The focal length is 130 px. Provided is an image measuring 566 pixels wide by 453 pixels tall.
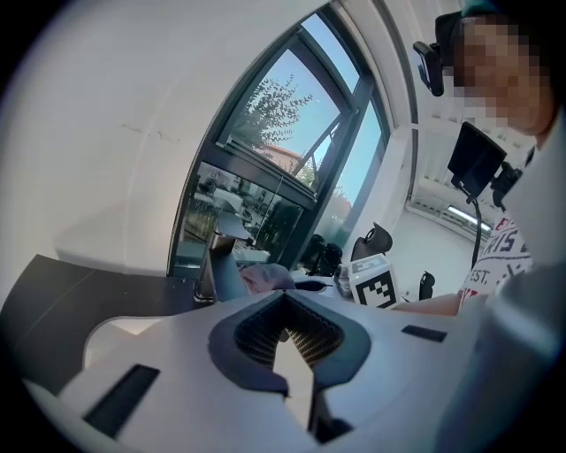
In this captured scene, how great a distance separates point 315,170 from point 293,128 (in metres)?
0.33

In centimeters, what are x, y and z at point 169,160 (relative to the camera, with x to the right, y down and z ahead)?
(-20.5, -11.7, 18.3)

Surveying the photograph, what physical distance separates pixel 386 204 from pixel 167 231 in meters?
1.91

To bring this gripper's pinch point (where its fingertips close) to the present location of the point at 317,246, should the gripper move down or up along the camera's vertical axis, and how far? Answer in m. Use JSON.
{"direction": "down", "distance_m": 0.178}

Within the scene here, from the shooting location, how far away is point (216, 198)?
63.7 cm

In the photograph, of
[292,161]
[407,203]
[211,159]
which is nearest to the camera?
[211,159]

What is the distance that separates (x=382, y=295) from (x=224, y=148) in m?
0.62

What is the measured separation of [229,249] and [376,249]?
1.04 meters

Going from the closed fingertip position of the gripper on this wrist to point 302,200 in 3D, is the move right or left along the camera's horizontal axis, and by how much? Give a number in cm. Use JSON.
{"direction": "right", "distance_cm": 11.3}

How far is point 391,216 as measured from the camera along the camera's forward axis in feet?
6.62

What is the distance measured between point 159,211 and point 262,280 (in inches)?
9.36

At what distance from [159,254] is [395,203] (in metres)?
2.93

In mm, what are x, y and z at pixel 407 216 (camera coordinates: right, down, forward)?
(3693, -276, 3134)

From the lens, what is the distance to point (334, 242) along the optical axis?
1.68 m

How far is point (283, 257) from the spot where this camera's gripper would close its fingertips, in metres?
0.98

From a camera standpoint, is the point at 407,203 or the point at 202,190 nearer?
the point at 202,190

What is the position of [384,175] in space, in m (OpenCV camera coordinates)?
(1.238, -0.613, 1.354)

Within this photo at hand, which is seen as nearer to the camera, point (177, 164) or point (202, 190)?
point (177, 164)

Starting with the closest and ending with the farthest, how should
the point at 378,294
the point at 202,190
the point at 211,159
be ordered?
the point at 378,294 → the point at 211,159 → the point at 202,190

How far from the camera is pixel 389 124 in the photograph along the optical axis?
1146 mm

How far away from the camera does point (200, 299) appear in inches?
8.87

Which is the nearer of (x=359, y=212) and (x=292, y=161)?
(x=292, y=161)

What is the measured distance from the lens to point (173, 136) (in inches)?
6.71

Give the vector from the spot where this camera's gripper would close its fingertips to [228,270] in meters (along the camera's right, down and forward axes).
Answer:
(-0.091, 0.015, 0.080)

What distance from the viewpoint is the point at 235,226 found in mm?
201

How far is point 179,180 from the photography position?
209 millimetres

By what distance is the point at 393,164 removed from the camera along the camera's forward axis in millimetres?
1306
